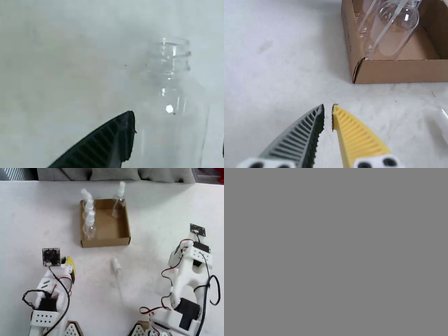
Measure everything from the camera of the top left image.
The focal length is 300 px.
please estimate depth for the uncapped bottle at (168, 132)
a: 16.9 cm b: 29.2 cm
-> a
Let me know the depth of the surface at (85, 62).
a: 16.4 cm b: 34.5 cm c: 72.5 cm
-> a
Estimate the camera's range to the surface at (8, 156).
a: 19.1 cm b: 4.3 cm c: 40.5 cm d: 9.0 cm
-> a
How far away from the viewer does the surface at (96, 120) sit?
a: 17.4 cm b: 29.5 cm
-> a
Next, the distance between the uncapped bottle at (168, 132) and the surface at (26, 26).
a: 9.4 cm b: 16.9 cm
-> a
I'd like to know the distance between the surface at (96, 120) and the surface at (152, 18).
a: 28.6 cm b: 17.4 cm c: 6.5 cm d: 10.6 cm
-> c
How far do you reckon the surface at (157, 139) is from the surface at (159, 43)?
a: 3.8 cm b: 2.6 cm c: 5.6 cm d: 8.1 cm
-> c
